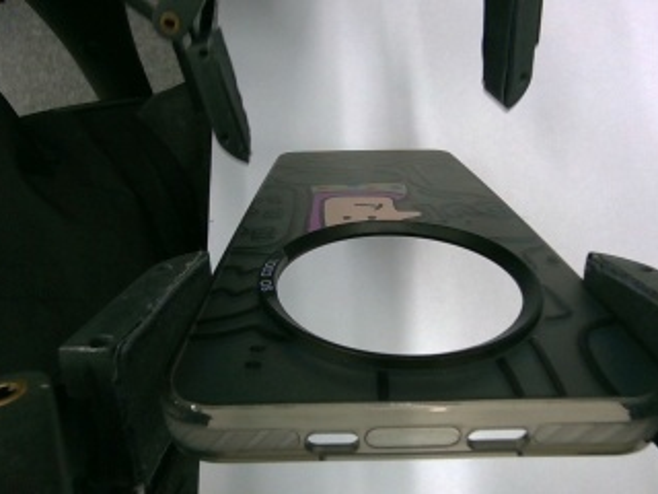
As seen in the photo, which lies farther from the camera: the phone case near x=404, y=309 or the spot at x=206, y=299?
the phone case near x=404, y=309
